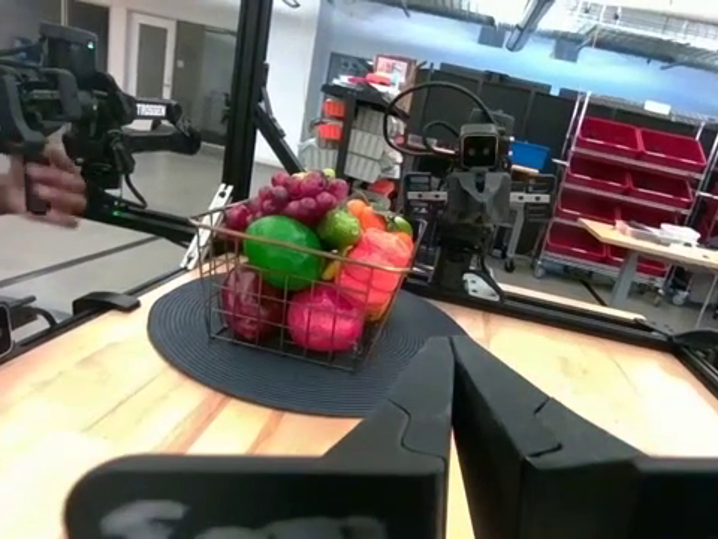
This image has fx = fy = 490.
Operator: Farther one, the surface at (337, 120) or the surface at (356, 276)?
Robot: The surface at (337, 120) lies farther out.
Operator: Farther one, the surface at (569, 172) or the surface at (634, 345)?
Robot: The surface at (569, 172) lies farther out.
Operator: Farther one, the surface at (78, 244) or the surface at (252, 506)?
Robot: The surface at (78, 244) lies farther out.
Operator: How far is the surface at (711, 186) from where the picture was taken?
Robot: Looks like 3.9 metres.
